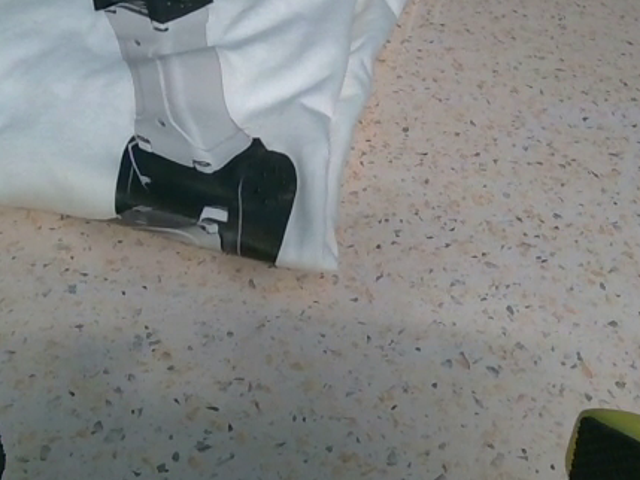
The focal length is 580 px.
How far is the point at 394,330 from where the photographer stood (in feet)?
0.640

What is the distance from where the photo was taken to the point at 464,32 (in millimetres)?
327

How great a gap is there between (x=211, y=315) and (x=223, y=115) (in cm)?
8.4

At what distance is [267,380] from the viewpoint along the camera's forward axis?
0.177 metres

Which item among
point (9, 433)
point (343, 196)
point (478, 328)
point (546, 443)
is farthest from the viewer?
point (343, 196)

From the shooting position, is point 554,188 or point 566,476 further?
point 554,188

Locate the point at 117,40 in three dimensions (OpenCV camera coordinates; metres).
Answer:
(-0.085, -0.084, 0.235)

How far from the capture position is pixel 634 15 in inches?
14.32

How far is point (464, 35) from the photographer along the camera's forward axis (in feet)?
1.064

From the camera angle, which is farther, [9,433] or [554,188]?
[554,188]

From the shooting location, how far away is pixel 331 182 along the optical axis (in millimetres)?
222

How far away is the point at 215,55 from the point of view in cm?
24.0

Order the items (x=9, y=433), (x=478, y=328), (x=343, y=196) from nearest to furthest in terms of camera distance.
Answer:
(x=9, y=433), (x=478, y=328), (x=343, y=196)

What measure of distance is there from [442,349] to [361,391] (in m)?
0.032

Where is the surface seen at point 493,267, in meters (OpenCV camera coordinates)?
(0.063, 0.010, 0.218)

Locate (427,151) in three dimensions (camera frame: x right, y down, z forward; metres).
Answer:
(0.046, -0.039, 0.256)

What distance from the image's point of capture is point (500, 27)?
1.095ft

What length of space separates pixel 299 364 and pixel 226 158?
8.1 cm

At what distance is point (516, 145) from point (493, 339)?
4.18 inches

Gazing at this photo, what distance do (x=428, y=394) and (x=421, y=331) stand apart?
0.073ft

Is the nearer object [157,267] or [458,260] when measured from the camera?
[157,267]

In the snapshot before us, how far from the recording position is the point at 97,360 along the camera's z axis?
173mm

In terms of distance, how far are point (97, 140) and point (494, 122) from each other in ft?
0.583
